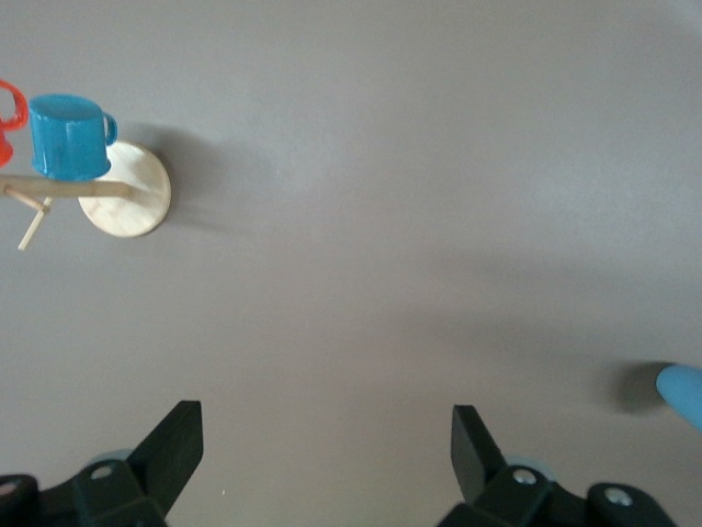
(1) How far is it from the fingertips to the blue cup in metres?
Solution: approximately 0.438 m
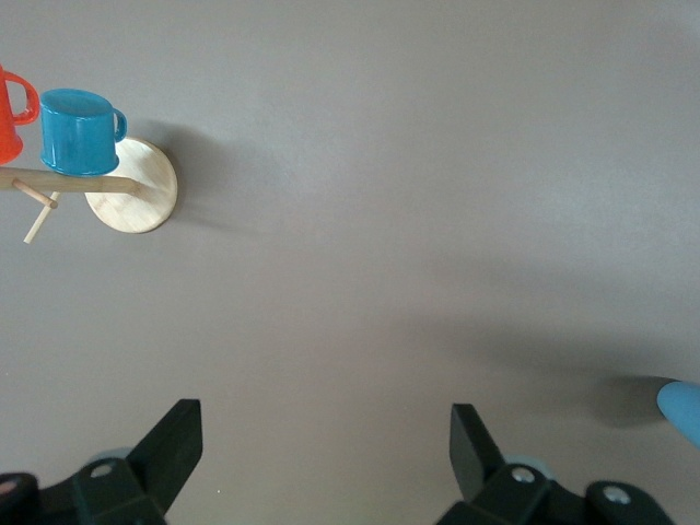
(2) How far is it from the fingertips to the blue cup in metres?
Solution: approximately 0.433 m
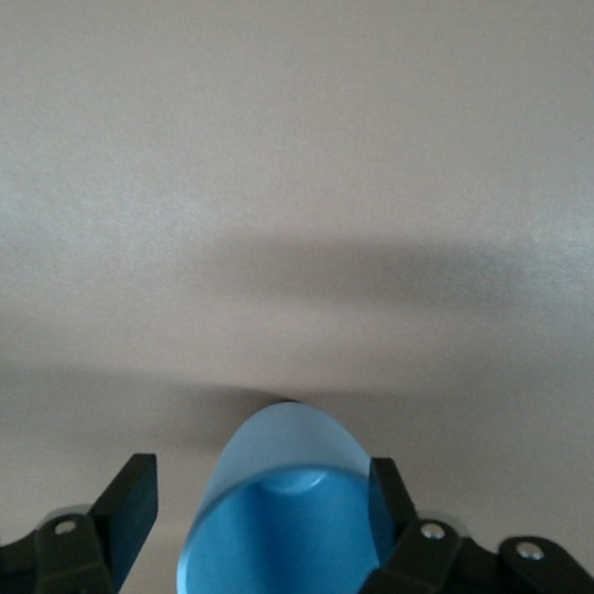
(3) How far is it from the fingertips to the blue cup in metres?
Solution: approximately 0.068 m
